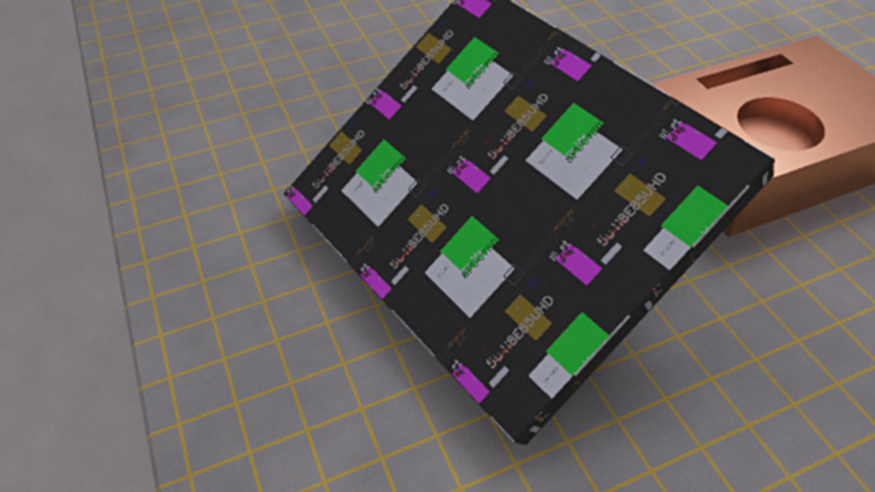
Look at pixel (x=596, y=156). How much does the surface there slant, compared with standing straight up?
About 59°.
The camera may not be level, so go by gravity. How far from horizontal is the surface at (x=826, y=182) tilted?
About 90°.
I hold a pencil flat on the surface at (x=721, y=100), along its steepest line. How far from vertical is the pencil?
About 90°.
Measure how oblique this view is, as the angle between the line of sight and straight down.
About 41°.
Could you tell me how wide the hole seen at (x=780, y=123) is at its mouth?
About 4.1 centimeters.
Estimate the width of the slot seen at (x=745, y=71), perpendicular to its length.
About 1.0 centimeters.
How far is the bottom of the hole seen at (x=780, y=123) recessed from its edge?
About 1.2 centimeters.
